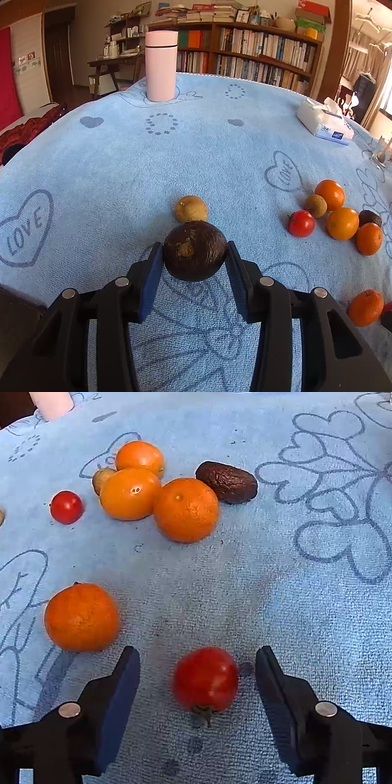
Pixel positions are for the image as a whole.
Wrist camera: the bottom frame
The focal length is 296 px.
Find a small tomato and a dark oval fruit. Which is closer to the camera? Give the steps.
Small tomato: at (65, 506), depth ≈ 20.9 cm
Dark oval fruit: at (227, 482), depth ≈ 17.2 cm
Comparison: 17.2 < 20.9
Answer: dark oval fruit
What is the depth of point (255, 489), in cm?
18.1
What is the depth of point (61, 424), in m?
0.369
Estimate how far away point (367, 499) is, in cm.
17.2
